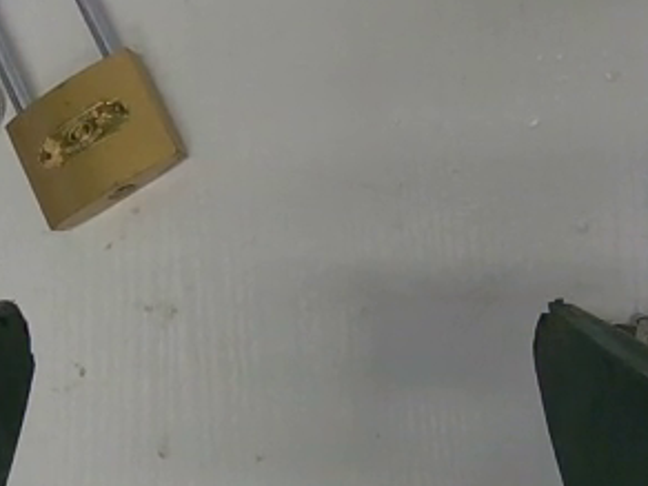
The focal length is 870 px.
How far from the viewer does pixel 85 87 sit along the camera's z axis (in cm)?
30.6

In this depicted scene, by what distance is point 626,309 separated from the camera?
0.270m

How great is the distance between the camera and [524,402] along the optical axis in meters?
0.277

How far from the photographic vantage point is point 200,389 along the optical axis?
0.998 ft

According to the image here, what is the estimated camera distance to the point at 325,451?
0.292 metres

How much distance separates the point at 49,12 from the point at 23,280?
104 mm

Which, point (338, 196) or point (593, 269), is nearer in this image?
point (593, 269)

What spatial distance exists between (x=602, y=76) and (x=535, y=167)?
0.035m

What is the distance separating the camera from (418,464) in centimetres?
28.4

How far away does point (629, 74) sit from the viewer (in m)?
0.273

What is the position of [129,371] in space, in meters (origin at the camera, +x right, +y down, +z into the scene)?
(-0.070, 0.046, 0.311)

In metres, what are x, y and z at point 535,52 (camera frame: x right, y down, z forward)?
(0.068, -0.062, 0.280)

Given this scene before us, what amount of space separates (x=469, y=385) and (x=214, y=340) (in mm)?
89

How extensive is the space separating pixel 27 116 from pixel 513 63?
0.174 m

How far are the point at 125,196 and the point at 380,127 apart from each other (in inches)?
3.80

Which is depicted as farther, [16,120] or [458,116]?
[16,120]

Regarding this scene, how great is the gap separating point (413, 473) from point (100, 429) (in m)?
0.114

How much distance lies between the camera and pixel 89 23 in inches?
12.49

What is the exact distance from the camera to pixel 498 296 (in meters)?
0.280

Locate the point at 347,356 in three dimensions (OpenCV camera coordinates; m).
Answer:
(0.008, 0.038, 0.292)

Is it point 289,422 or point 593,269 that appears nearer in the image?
point 593,269
